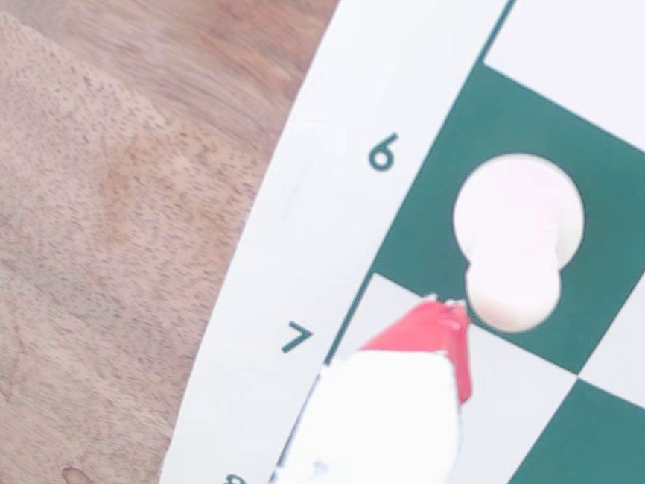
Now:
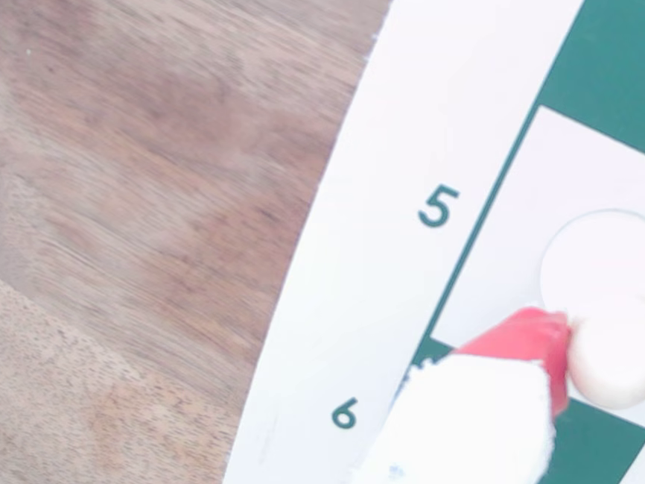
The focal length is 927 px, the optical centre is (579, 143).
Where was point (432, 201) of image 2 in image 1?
out of view
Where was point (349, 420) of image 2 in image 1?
[386, 161]
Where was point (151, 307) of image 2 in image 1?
[191, 39]
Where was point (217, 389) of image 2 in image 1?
[248, 132]
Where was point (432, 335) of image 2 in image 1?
[485, 60]
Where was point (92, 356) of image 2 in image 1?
[115, 102]
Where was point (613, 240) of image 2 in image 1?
out of view
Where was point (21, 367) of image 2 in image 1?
[34, 125]
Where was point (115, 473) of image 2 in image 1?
[116, 245]
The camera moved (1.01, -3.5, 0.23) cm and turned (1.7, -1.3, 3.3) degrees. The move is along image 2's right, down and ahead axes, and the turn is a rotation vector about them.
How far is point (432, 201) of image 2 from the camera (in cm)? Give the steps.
Same point in image 1: out of view, so can't triangulate
Estimated depth ~ 12.4 cm
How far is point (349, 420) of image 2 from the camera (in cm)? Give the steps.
Same point in image 1: (386, 161)
Lens distortion: too large to triangulate
Estimated depth ~ 13.3 cm
